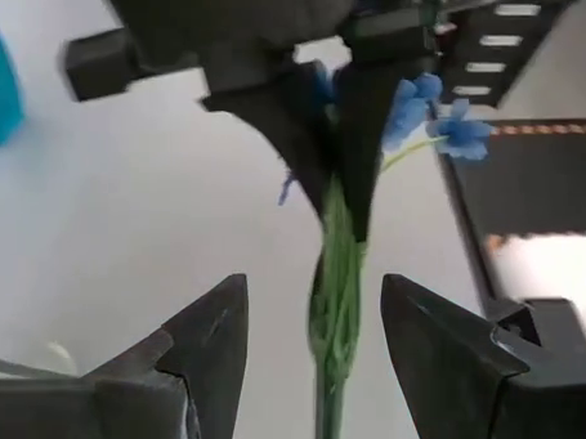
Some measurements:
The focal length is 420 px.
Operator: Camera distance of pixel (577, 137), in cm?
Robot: 157 centimetres.
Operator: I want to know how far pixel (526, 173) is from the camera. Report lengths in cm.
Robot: 146 centimetres.
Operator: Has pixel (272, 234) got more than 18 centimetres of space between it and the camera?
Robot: Yes.
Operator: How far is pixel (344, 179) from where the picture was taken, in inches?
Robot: 6 inches.
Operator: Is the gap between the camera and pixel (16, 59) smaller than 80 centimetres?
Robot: Yes.
